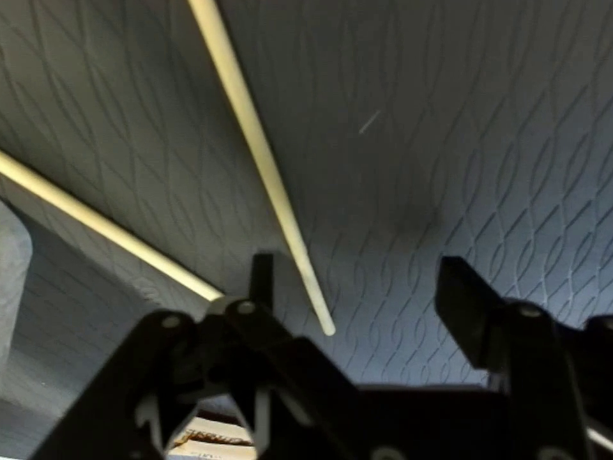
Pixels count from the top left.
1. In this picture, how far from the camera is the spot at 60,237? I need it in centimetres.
~15.6 cm
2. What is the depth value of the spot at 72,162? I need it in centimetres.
~13.4 cm
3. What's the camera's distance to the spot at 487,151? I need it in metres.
~0.146 m
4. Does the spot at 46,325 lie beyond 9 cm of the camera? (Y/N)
Y
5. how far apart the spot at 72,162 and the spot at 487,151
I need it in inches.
~4.9 in
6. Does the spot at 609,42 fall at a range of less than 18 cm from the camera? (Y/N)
Y
